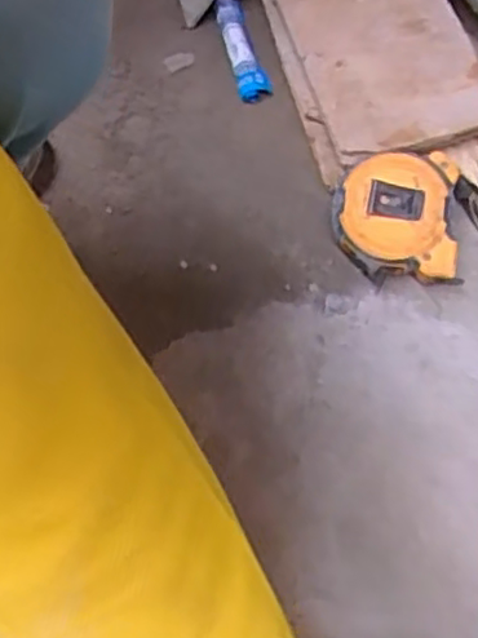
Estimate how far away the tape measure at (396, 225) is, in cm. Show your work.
Edge pixels: (434, 151), (434, 283)
Actual size ≈ 8.5 cm
Apparent size = 283 - 151 = 132 px
Focal length ≈ 810 px
Distance from the camera = focal length * actual size / apparent size = 810 * 8.5 / 132 = 52.2 cm
